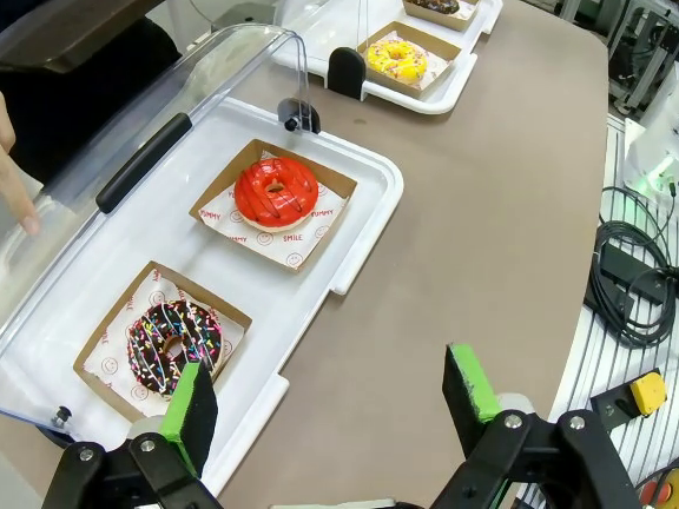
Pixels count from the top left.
**Give your best guess for how wide the donut at (277, 190) is. A rough figure will do.**
0.09 m

**Camera-to-donut at (277, 190) range? A rough figure will do.**
0.47 m

